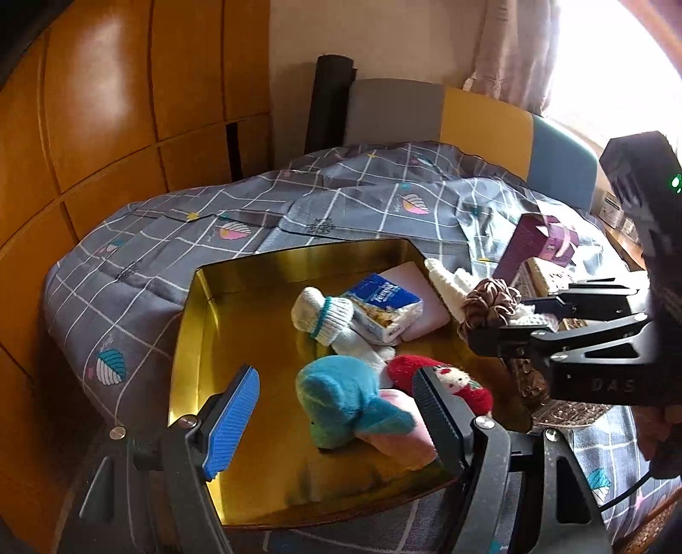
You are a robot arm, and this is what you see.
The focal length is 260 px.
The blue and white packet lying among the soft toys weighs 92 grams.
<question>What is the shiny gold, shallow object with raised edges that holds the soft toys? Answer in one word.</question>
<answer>Tray</answer>
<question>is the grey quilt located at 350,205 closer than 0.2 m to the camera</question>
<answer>No</answer>
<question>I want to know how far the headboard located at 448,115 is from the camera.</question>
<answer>0.750 m</answer>
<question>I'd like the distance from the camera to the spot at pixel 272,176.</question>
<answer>0.630 m</answer>
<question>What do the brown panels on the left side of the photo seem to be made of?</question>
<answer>Polished wood</answer>
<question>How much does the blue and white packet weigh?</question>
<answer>92 grams</answer>
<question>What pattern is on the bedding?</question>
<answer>It has a grid of pale lines with small leaf or shell-like motifs scattered over it.</answer>
